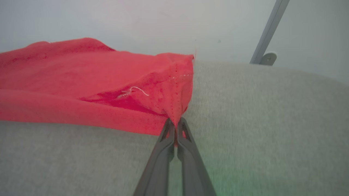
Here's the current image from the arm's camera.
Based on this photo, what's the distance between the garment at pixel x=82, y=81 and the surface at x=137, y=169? approx 173mm
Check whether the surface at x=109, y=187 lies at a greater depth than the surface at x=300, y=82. no
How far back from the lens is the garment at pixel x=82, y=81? Somewhere near 221mm.
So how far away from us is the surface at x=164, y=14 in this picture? Roughly 296mm.
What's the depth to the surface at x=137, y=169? Roughly 143mm.
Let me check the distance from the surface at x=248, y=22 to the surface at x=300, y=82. About 170mm.
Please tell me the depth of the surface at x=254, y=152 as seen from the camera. I'd say 153mm.
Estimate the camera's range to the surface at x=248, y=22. Depth: 298mm.
